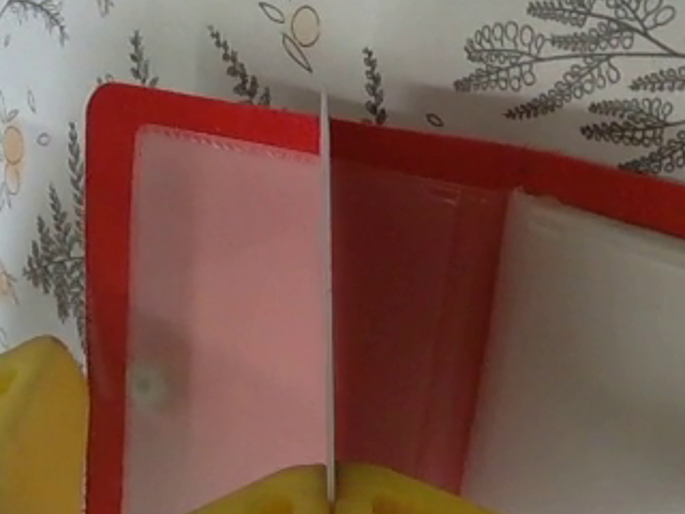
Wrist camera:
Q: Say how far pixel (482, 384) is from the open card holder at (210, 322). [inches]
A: 2.0
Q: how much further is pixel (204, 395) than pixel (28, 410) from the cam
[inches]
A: 1.4
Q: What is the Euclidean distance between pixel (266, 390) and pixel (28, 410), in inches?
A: 1.6
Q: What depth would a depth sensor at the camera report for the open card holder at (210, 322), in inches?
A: 6.0
